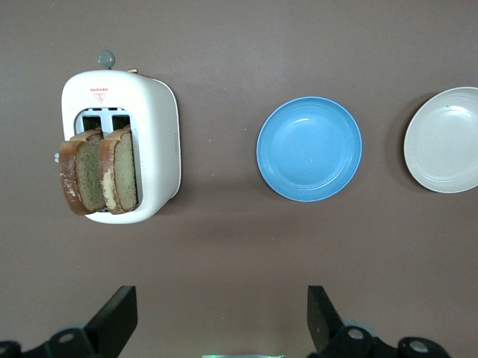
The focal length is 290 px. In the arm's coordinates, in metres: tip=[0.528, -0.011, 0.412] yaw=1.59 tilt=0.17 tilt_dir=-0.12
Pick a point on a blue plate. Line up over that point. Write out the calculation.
Blue plate: at (309, 142)
Where the gripper would land: (240, 160)
Offset right in the image ≈ 0.132 m
Offset up in the image ≈ 0.035 m
Image right, in the arm's axes = (cos(yaw), sin(yaw)) = (cos(1.59), sin(1.59)) = (-0.019, 1.000)
Image up, in the arm's axes = (-sin(yaw), cos(yaw)) = (-1.000, -0.019)
Move = offset right · image right + offset up · image up = 0.132 · (-0.019, 1.000) + 0.035 · (-1.000, -0.019) = (-0.038, 0.131) m
Target = tip + move = (0.528, -0.011) + (-0.038, 0.131) = (0.490, 0.120) m
Length of the move = √((-0.038)² + 0.131²) = 0.136 m
Lined up to begin with (within 0.02 m)? 0.136 ≥ 0.02, so no
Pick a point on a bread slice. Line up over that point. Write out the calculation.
Bread slice: at (78, 152)
Where the gripper would land: (240, 160)
Offset right in the image ≈ -0.191 m
Offset up in the image ≈ 0.053 m
Image right, in the arm's axes = (cos(yaw), sin(yaw)) = (cos(1.59), sin(1.59)) = (-0.019, 1.000)
Image up, in the arm's axes = (-sin(yaw), cos(yaw)) = (-1.000, -0.019)
Move = offset right · image right + offset up · image up = -0.191 · (-0.019, 1.000) + 0.053 · (-1.000, -0.019) = (-0.049, -0.192) m
Target = tip + move = (0.528, -0.011) + (-0.049, -0.192) = (0.479, -0.203) m
Length of the move = √((-0.049)² + (-0.192)²) = 0.198 m
Lined up to begin with (within 0.02 m)? 0.198 ≥ 0.02, so no
